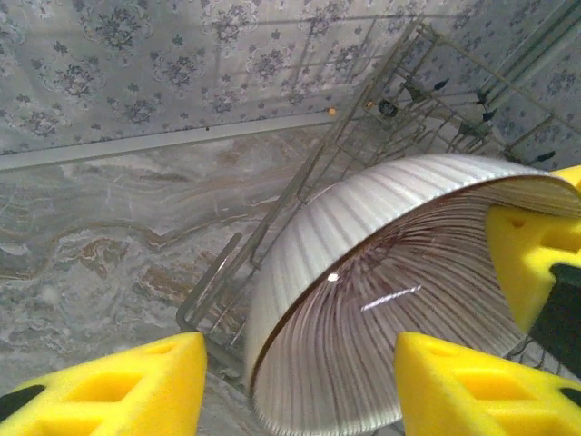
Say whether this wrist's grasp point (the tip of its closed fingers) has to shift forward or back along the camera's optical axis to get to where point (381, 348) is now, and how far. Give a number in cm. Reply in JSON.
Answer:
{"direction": "forward", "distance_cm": 5.2}

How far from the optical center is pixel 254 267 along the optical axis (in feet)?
1.503

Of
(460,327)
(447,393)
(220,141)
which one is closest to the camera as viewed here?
(447,393)

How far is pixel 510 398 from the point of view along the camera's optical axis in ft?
0.221

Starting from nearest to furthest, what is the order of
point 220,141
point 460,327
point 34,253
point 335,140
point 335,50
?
1. point 460,327
2. point 34,253
3. point 335,50
4. point 220,141
5. point 335,140

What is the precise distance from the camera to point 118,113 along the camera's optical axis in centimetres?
46.3

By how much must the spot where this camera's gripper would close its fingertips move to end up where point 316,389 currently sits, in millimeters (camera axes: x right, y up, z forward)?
(7, -27, 36)

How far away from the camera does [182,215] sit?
46.7 centimetres

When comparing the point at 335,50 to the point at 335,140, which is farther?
the point at 335,140

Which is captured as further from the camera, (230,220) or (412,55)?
(412,55)

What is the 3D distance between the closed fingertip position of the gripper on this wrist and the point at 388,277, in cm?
7.2

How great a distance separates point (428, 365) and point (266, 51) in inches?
17.92

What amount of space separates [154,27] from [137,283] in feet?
0.939

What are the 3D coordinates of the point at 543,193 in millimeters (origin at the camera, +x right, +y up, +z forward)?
(66, 7, 94)

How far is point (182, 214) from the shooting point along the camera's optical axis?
46.8 cm

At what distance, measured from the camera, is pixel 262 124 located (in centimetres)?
56.2

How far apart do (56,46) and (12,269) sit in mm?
248

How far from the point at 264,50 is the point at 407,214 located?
43.5 centimetres

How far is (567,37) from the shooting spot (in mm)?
578

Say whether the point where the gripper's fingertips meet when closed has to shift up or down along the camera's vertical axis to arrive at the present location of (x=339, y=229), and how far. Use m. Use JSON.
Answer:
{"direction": "up", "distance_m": 0.033}

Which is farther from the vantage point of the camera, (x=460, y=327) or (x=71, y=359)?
(x=71, y=359)

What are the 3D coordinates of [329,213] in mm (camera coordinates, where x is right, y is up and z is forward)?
(8, 1, 86)

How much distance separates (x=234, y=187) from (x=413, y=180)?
1.434 feet

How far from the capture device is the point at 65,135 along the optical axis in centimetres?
46.7

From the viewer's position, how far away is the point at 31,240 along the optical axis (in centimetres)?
41.5

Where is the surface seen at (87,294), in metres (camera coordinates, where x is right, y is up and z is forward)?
(-0.238, -0.088, 0.406)

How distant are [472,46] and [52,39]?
0.594 meters
